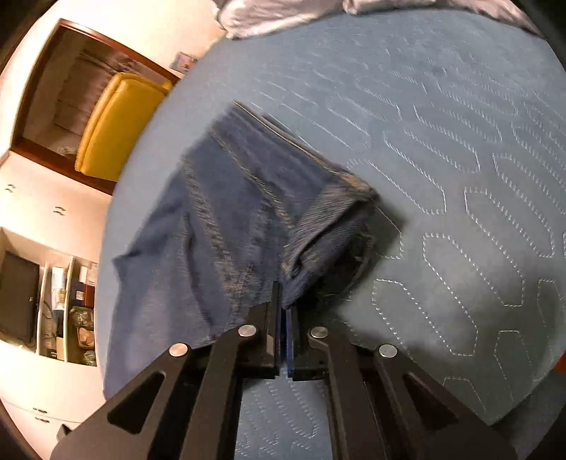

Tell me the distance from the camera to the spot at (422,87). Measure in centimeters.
about 12.0 centimeters
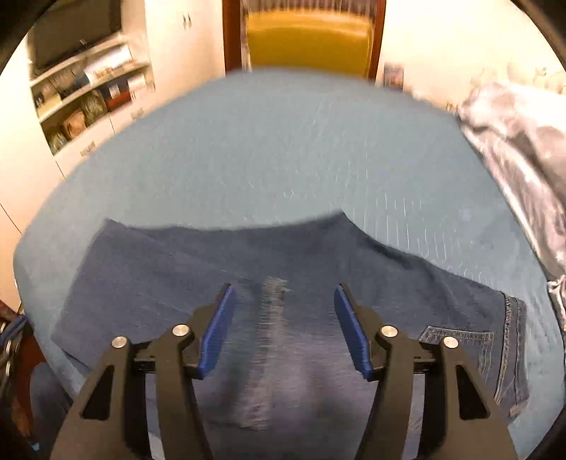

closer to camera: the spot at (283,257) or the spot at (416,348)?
the spot at (416,348)
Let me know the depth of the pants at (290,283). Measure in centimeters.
about 22.0 centimeters
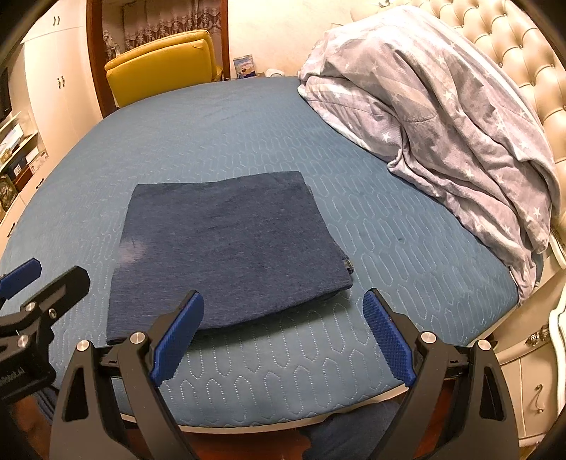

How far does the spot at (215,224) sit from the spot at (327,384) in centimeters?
about 28.5 centimeters
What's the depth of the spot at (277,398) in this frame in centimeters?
about 19.4 centimeters
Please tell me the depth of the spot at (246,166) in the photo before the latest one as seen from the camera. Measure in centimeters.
about 36.7 centimeters
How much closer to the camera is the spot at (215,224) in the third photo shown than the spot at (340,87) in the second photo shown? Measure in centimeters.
45.7 centimeters
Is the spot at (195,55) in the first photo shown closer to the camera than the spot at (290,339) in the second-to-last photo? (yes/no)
no
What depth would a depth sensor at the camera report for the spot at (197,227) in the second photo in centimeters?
about 28.0 centimeters
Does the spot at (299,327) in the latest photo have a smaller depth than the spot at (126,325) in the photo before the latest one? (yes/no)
no
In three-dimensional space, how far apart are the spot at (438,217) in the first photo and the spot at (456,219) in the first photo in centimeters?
about 1.1 centimeters
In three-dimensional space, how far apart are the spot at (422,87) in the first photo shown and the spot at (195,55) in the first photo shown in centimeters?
about 223.4 centimeters
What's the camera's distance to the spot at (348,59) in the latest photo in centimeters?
about 48.0 centimeters
